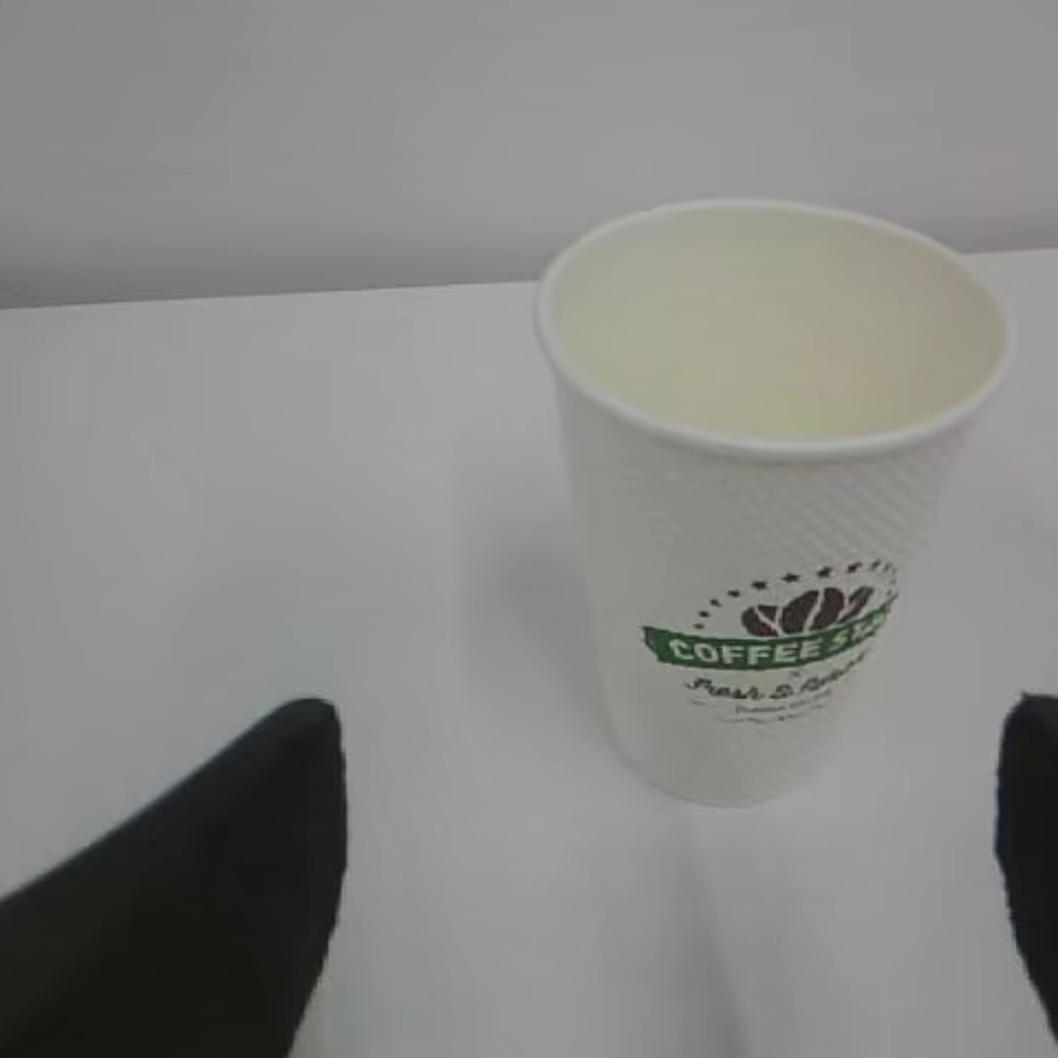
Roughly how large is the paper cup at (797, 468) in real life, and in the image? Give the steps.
Actual size ≈ 11.3 cm
Edge pixels: (749, 201), (841, 713)
Apparent size = √((841 − 749)² + (713 − 201)²) = 520 px
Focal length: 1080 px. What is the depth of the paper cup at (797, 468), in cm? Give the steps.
Depth = focal length × actual size / apparent size = 1080 × 11.3 / 520 = 23.5 cm
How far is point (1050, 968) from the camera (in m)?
0.10
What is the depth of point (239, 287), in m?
0.45
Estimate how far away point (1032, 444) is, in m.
0.37
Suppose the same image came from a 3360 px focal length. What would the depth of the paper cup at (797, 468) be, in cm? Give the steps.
Depth = focal length × actual size / apparent size = 3360 × 11.3 / 520 = 73.0 cm
